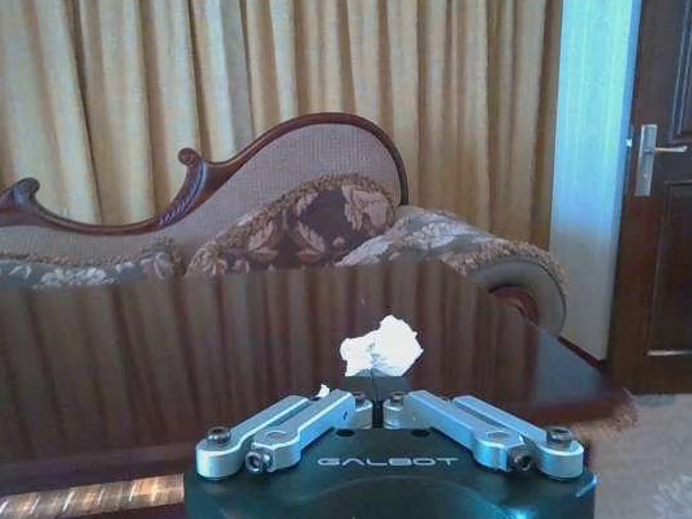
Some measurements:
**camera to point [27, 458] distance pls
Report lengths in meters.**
About 0.348 m.

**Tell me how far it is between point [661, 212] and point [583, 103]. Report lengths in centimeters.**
About 53.7 cm.

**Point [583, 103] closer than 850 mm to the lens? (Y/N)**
N.

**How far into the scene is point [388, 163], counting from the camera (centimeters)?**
About 194.1 cm.

